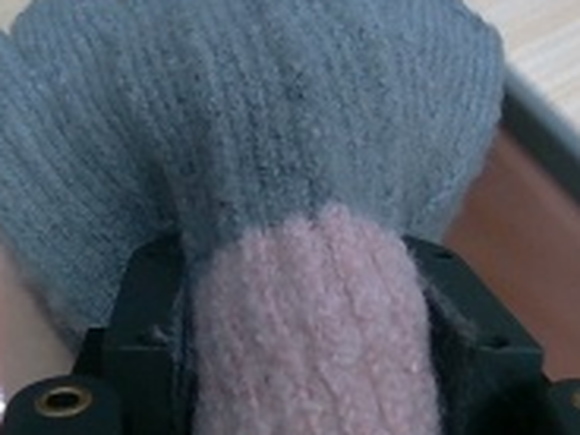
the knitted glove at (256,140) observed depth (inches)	4
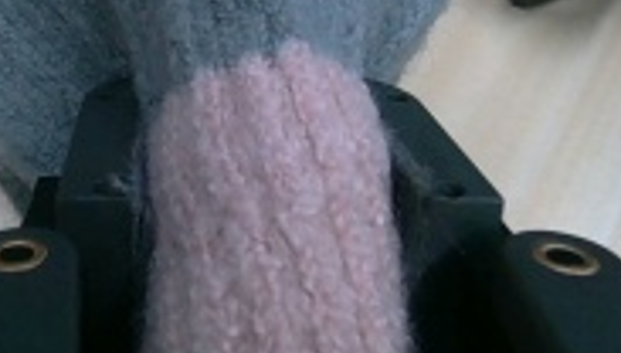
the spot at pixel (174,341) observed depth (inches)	3
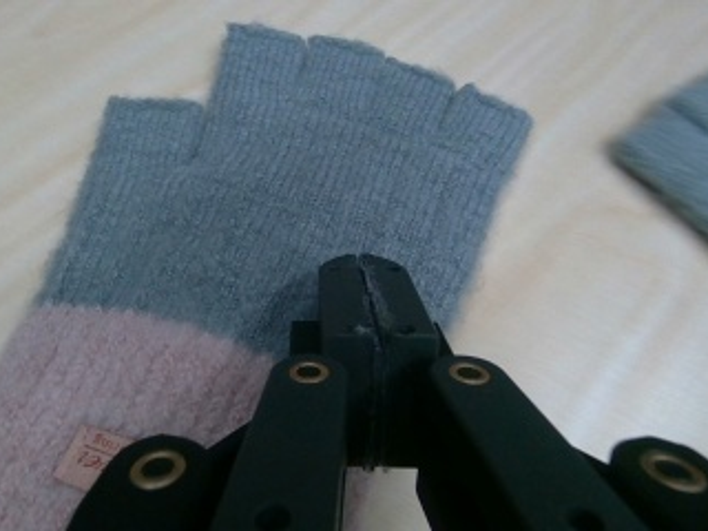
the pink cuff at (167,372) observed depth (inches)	4
